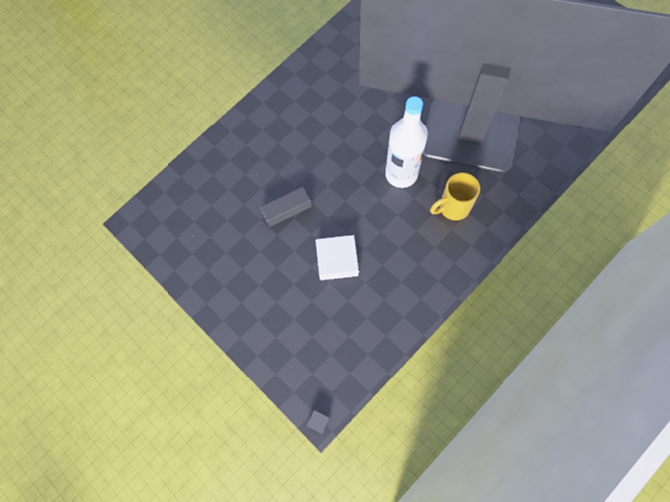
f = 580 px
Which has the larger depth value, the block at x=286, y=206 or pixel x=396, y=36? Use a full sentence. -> Between the block at x=286, y=206 and pixel x=396, y=36, the greater distance from the camera belongs to the block at x=286, y=206.
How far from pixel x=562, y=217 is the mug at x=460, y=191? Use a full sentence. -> The straight-line distance between the mug at x=460, y=191 and pixel x=562, y=217 is 1.14 metres.
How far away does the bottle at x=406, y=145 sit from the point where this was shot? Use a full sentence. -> Looking through the camera, the bottle at x=406, y=145 is about 1.20 metres away.
